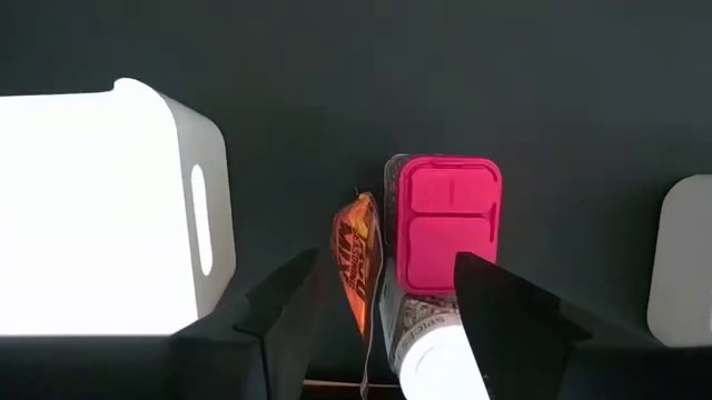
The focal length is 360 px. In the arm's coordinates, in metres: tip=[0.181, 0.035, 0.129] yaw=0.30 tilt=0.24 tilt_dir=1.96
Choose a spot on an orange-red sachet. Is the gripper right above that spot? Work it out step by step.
Orange-red sachet: pixel (356, 256)
Where the gripper would land: (381, 223)
Error right in the image: about -0.012 m
Error up in the image: about -0.016 m
Image right, in the arm's axes = (cos(yaw), sin(yaw)) = (cos(0.30), sin(0.30)) = (0.955, 0.296)
Image up, in the arm's axes = (-sin(yaw), cos(yaw)) = (-0.296, 0.955)
Move = error right * image right + error up * image up = -0.012 * (0.955, 0.296) + (-0.016) * (-0.296, 0.955) = (-0.007, -0.019) m
Goal = tip + move = (0.181, 0.035) + (-0.007, -0.019) = (0.174, 0.016) m
Distance to move = sqrt((-0.007)^2 + (-0.019)^2) = 0.02025 m
Lined up (within 0.02 m)? 0.02025 >= 0.02, so no
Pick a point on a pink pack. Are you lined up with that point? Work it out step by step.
Pink pack: pixel (451, 223)
Where the gripper would land: (381, 223)
Error right in the image: about 0.031 m
Error up in the image: about 0.002 m
Image right, in the arm's axes = (cos(yaw), sin(yaw)) = (cos(0.30), sin(0.30)) = (0.955, 0.296)
Image up, in the arm's axes = (-sin(yaw), cos(yaw)) = (-0.296, 0.955)
Move = error right * image right + error up * image up = 0.031 * (0.955, 0.296) + 0.002 * (-0.296, 0.955) = (0.029, 0.011) m
Goal = tip + move = (0.181, 0.035) + (0.029, 0.011) = (0.210, 0.046) m
Distance to move = sqrt(0.029^2 + 0.011^2) = 0.031 m
Lined up (within 0.02 m)? 0.031 >= 0.02, so no
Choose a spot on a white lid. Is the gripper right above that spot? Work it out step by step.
White lid: pixel (445, 361)
Where the gripper would land: (381, 223)
Error right in the image: about 0.026 m
Error up in the image: about -0.053 m
Image right, in the arm's axes = (cos(yaw), sin(yaw)) = (cos(0.30), sin(0.30)) = (0.955, 0.296)
Image up, in the arm's axes = (-sin(yaw), cos(yaw)) = (-0.296, 0.955)
Move = error right * image right + error up * image up = 0.026 * (0.955, 0.296) + (-0.053) * (-0.296, 0.955) = (0.041, -0.043) m
Goal = tip + move = (0.181, 0.035) + (0.041, -0.043) = (0.222, -0.008) m
Distance to move = sqrt(0.041^2 + (-0.043)^2) = 0.059 m
Lined up (within 0.02 m)? 0.059 >= 0.02, so no
